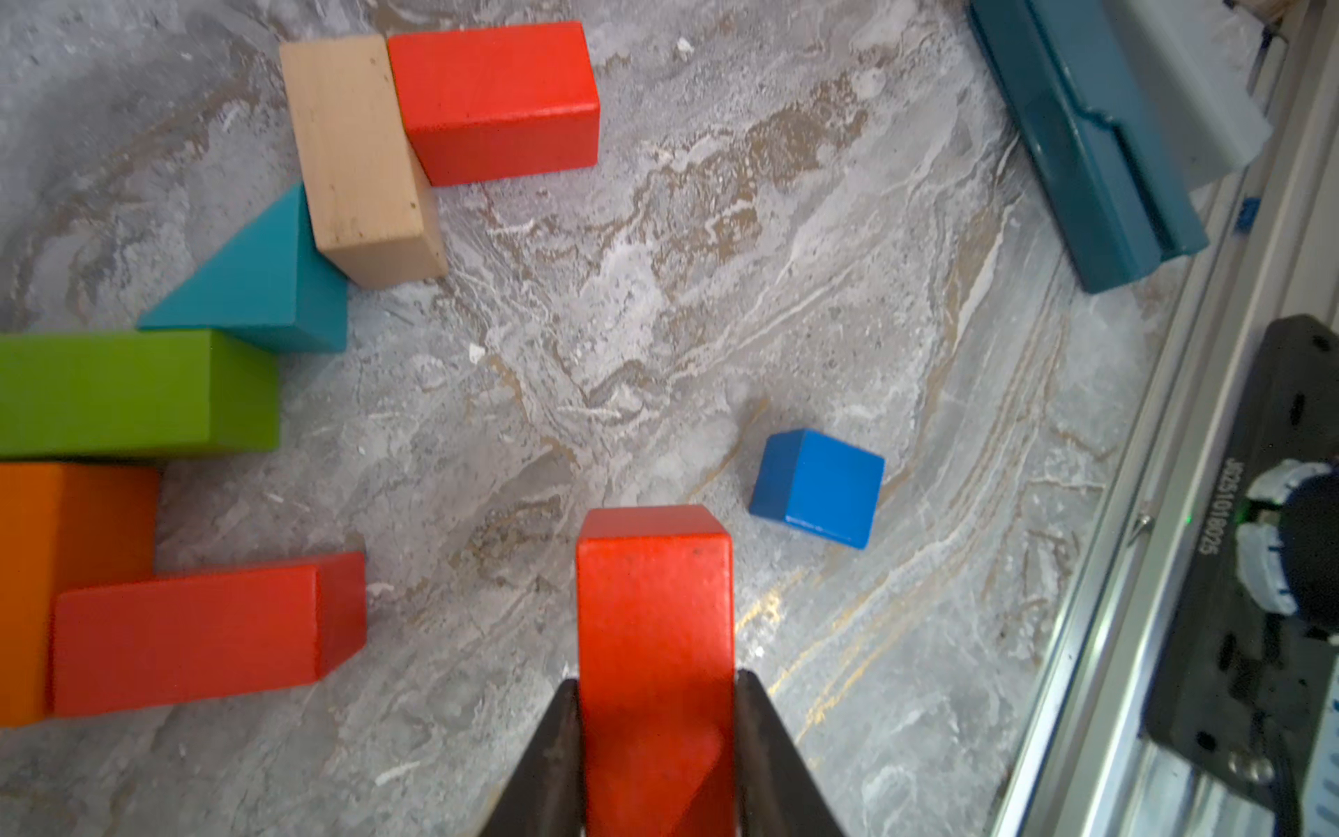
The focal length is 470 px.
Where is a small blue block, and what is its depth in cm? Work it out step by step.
Location: (820, 478)
Endpoints: (805, 529), (834, 439)
Apparent size = √((834 − 805)² + (529 − 439)²) = 95 px
Actual size ≈ 2.8 cm
Distance from the camera = focal length × actual size ÷ apparent size = 470 × 2.8 ÷ 95 = 13.9 cm
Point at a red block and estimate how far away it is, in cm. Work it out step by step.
Location: (499, 97)
Endpoints: (401, 113), (595, 86)
Apparent size = √((595 − 401)² + (113 − 86)²) = 196 px
Actual size ≈ 5.8 cm
Distance from the camera = focal length × actual size ÷ apparent size = 470 × 5.8 ÷ 196 = 13.9 cm
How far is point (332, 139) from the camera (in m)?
0.133
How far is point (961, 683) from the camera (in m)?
0.180
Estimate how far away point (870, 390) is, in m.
0.185
